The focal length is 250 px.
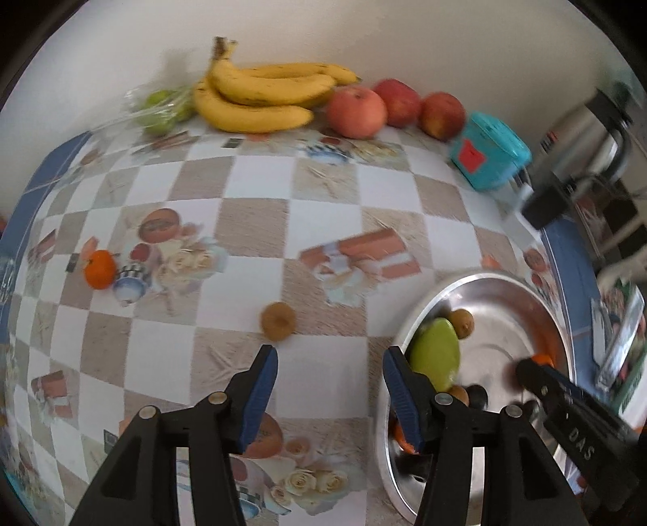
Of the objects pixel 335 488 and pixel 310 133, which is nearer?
pixel 335 488

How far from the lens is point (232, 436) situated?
0.062 metres

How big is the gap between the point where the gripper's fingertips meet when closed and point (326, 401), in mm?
60

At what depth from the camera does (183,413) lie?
69 mm

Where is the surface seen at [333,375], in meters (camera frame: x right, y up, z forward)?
(0.004, -0.066, 0.173)

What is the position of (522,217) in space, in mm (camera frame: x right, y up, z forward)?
(243, 84, 231)

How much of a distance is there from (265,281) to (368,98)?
0.781 ft

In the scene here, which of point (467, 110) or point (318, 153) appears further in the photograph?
point (467, 110)

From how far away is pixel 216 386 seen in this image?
0.523 feet

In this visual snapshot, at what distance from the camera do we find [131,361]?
15.3cm

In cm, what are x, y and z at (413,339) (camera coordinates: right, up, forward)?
(6.0, -3.9, 16.5)

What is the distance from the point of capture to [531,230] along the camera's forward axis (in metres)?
0.227

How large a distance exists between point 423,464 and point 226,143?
1.226 ft

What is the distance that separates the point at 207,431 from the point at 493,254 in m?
0.294

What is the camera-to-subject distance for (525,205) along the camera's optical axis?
0.223m

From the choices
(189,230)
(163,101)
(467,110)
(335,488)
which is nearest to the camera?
(335,488)

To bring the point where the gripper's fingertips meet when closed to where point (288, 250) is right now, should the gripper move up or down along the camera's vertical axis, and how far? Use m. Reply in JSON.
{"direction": "up", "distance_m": 0.063}

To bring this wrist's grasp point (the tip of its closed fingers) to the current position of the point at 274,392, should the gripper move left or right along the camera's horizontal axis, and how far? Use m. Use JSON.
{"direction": "left", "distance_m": 0.038}

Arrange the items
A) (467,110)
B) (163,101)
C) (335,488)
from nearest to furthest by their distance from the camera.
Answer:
(335,488) < (163,101) < (467,110)

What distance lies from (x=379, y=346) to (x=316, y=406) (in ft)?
0.216

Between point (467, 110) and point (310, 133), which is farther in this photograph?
point (467, 110)

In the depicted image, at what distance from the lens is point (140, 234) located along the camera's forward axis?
195mm

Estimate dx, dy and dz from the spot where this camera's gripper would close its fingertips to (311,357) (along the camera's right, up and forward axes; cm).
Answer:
(-1.1, -1.8, 4.6)

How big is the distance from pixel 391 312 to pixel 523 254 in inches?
8.50

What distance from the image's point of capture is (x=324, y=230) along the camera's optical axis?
0.707ft

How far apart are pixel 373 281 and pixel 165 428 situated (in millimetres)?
179

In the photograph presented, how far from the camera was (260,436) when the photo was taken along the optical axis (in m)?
0.150
